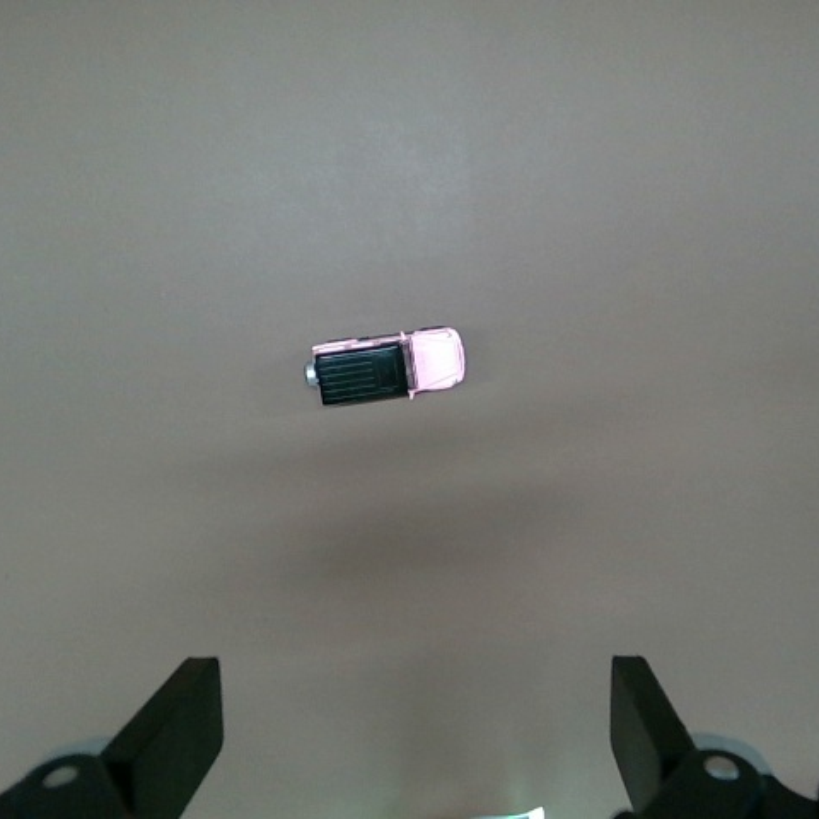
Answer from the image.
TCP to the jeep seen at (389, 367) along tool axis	38.5 cm
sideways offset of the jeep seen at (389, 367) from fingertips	left 4.7 cm
